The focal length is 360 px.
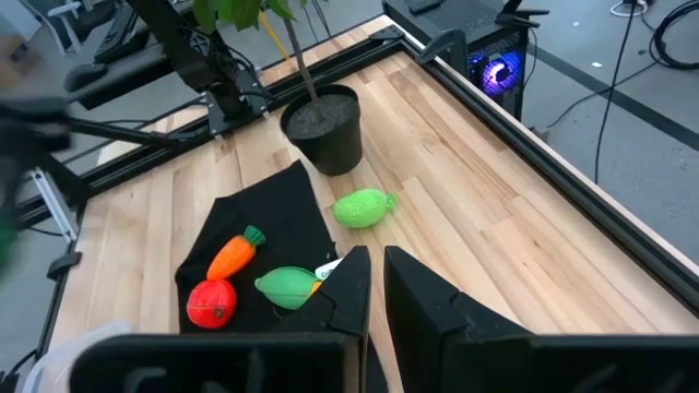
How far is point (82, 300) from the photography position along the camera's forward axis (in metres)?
0.547

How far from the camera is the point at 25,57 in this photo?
357.8 cm

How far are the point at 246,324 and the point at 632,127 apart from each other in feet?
5.592

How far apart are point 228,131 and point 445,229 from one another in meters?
0.493

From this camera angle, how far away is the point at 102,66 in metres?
0.981

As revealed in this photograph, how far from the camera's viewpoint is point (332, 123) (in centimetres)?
49.6

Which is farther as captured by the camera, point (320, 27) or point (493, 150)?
point (320, 27)

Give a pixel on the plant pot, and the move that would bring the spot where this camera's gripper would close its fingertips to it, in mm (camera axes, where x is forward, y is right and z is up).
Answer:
(324, 130), offset (376, -38, 113)

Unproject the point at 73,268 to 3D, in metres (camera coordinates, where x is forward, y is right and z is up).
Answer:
(0.602, -0.463, -0.116)

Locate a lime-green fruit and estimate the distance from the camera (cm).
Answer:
(363,207), 45.4 cm

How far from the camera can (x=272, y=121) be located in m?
0.711

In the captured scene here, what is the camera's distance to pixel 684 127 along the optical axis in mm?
1372

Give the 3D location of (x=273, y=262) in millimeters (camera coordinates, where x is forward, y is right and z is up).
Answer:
(481, -96, -85)

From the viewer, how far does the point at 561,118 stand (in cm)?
157.6

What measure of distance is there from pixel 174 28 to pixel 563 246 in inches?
24.77

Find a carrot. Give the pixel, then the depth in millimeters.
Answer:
(235, 253), 475 millimeters

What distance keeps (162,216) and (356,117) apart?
1.259 ft

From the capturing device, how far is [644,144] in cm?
137.7

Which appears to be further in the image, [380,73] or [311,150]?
[380,73]

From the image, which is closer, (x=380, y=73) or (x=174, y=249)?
(x=174, y=249)
